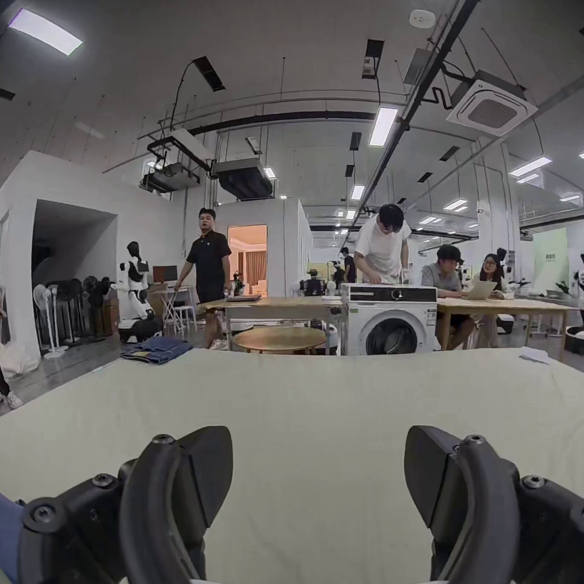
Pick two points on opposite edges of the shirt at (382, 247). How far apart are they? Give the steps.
Physical size ≈ 37.2 cm
Endpoints: (357, 241), (400, 252)
Apparent size = √((400 − 357)² + (252 − 241)²) = 44 px
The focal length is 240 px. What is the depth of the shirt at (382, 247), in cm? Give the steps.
Depth = focal length × physical size ÷ apparent size = 240 × 37.2 ÷ 44 = 202.9 cm
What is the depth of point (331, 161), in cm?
701.0
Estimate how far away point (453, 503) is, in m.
0.067
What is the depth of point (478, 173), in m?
5.047
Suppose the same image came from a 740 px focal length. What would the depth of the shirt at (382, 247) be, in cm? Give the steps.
Depth = focal length × physical size ÷ apparent size = 740 × 37.2 ÷ 44 = 625.6 cm
